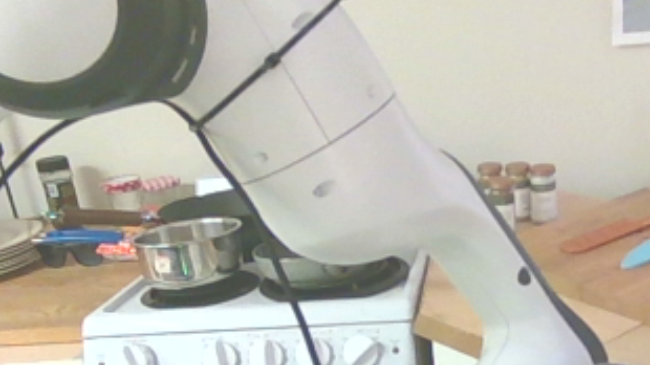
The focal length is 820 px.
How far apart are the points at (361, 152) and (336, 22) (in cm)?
7.1
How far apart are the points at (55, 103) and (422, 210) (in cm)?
20.1
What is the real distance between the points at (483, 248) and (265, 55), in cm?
21.7
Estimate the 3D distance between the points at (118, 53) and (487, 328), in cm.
35.8
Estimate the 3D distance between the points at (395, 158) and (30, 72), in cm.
18.6
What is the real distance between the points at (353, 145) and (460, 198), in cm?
10.3
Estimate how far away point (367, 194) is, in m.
0.456
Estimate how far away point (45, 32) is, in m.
0.340
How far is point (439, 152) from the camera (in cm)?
51.0
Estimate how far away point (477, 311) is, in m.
0.634
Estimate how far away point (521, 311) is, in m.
0.620
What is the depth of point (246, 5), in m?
0.419
